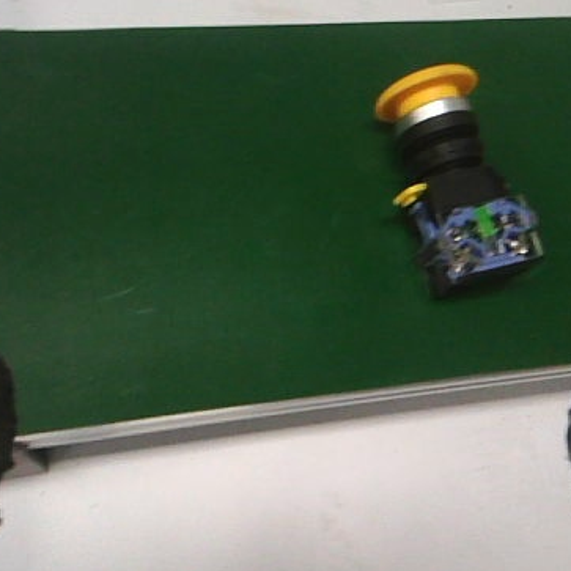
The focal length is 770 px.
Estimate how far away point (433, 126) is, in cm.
28.2
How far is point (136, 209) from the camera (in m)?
0.27
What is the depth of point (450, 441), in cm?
33.3
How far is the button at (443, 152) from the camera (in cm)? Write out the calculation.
Actual size ≈ 8.2 cm
Edge pixels: (411, 72), (493, 278)
Size in pixels = √((493 − 411)² + (278 − 72)²) = 222 px
Distance = focal length × actual size ÷ size in pixels = 770 × 8.2 ÷ 222 = 28.4 cm
